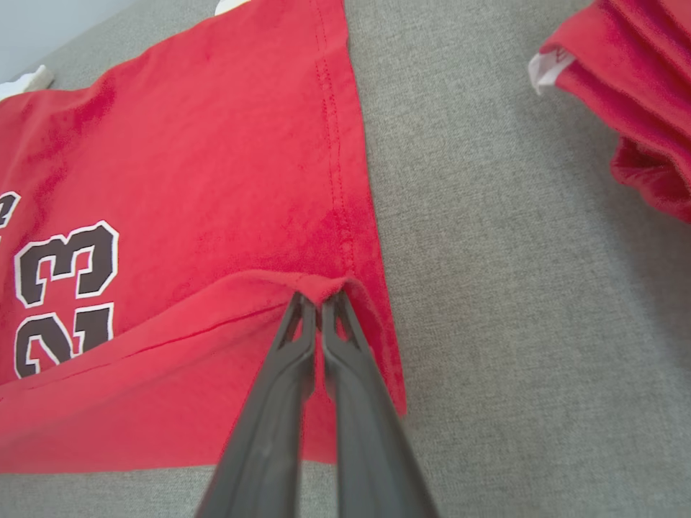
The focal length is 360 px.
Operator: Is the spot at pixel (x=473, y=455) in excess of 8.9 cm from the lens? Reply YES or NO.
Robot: YES
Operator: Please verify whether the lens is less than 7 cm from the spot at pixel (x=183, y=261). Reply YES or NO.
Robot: NO
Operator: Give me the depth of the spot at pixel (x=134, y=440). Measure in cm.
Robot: 16.0 cm
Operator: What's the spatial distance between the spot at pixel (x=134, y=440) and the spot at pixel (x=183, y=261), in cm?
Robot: 8.7 cm
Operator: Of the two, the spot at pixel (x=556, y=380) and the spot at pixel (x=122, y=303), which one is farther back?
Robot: The spot at pixel (x=122, y=303)
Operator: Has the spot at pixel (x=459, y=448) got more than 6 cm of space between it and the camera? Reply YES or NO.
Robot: YES
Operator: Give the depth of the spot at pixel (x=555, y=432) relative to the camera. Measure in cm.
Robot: 12.5 cm
